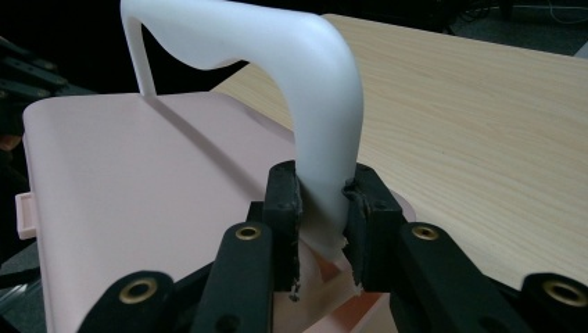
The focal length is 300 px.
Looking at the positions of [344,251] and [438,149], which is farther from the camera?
[438,149]

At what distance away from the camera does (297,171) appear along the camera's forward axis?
0.09 metres

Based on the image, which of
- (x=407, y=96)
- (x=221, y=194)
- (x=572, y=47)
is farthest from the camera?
(x=572, y=47)

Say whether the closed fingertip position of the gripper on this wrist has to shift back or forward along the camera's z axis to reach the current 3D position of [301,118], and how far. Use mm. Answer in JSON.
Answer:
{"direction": "back", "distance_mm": 32}

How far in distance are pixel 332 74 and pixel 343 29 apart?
2.001 feet

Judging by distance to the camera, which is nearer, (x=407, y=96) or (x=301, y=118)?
(x=301, y=118)

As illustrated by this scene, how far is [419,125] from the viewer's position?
0.40 metres

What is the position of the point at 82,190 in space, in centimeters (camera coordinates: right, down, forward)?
(-9.1, 1.1, 12.9)

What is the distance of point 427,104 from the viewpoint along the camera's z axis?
0.42 metres

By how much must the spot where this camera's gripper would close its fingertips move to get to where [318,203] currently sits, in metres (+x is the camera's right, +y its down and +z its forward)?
(-0.001, 0.005, -0.021)

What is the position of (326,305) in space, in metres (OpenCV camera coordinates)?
(0.011, 0.045, 0.096)

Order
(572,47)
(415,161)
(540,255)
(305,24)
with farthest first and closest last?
(572,47)
(415,161)
(540,255)
(305,24)

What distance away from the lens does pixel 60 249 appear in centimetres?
9.0

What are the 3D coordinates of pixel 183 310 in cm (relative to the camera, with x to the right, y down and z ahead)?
(-2.2, 2.9, 6.1)

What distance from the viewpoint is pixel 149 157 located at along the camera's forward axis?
0.17 meters

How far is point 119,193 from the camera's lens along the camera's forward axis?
5.04 inches

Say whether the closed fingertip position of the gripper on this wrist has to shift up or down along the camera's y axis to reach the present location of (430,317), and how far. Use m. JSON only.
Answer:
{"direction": "down", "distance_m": 0.020}

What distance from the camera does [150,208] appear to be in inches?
4.66

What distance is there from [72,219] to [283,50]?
3.75 inches

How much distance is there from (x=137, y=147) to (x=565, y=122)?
43.6 cm

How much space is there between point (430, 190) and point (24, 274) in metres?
1.54

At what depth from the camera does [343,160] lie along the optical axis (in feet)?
0.28

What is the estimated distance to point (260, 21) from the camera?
78mm

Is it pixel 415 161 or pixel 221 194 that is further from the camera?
pixel 415 161

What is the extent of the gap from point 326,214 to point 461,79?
0.43 metres

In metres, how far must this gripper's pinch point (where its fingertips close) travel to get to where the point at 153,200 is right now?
0.07

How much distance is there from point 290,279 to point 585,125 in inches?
16.55
